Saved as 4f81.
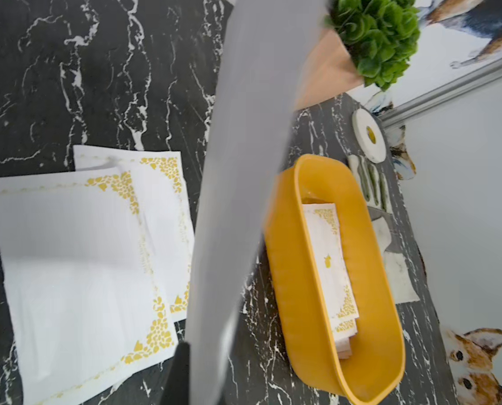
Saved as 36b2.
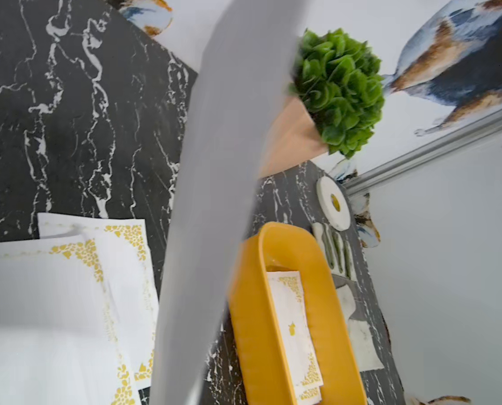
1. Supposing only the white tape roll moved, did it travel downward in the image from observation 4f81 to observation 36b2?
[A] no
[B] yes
B
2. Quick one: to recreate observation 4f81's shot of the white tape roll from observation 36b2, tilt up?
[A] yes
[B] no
B
